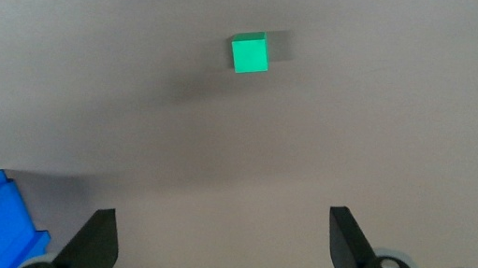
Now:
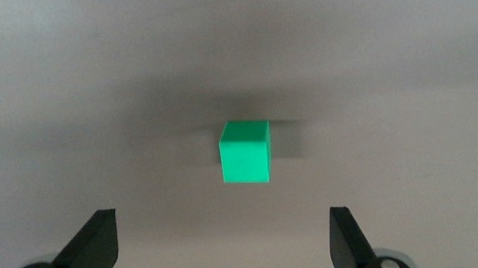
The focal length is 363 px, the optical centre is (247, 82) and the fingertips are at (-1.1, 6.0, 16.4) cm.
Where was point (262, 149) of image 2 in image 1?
[262, 45]
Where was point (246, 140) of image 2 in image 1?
[251, 39]
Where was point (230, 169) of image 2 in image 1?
[240, 62]
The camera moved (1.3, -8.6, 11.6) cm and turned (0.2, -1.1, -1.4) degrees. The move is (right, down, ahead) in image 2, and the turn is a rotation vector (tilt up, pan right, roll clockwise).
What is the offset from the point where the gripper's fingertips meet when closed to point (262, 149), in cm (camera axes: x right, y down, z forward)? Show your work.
Match in image 1: (262, 45)
Lens distortion: small
Corrected for the turn = (262, 45) rotated by (-0.2, 1.1, 1.4) degrees = (270, 47)
Shift in y = 47 - 149 = -102 px
Pixels from centre = 47 - 82 = -35 px
Depth = (focal length × move down - pixels from centre × move ahead) / shift = (363 × (-8.6) - (-35) × 11.6) / (-102) = (-3121.8 - (-406)) / (-102) = -2715.8 / (-102) = 26.6 cm
Right of the camera = (x - centre x) × depth / focal length = (262 - 247) × 26.6 / 363 = 1.1 cm
Down from the camera = (y - centre y) × depth / focal length = (149 - 82) × 26.6 / 363 = 4.9 cm
Offset = (right, down, depth) - fingertips = (1.1, 4.9, 26.6) - (-1.1, 6.0, 16.4) = (2.2, -1.1, 10.2) cm
Is that point where the fingertips would close? no
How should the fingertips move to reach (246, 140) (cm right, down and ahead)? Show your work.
Match in image 1: (251, 39)
Lens distortion: small
Corrected for the turn = (251, 39) rotated by (-0.2, 1.1, 1.4) degrees = (259, 40)
Shift in y = 40 - 140 = -100 px
Pixels from centre = 40 - 82 = -42 px
Depth = (focal length × move down - pixels from centre × move ahead) / shift = (363 × (-8.6) - (-42) × 11.6) / (-100) = (-3121.8 - (-487.2)) / (-100) = -2634.6 / (-100) = 26.3 cm
Right of the camera = (x - centre x) × depth / focal length = (246 - 247) × 26.3 / 363 = -0.1 cm
Down from the camera = (y - centre y) × depth / focal length = (140 - 82) × 26.3 / 363 = 4.2 cm
Offset = (right, down, depth) - fingertips = (-0.1, 4.2, 26.3) - (-1.1, 6.0, 16.4) = (1.0, -1.8, 9.9) cm
Is that point where the fingertips would close? no
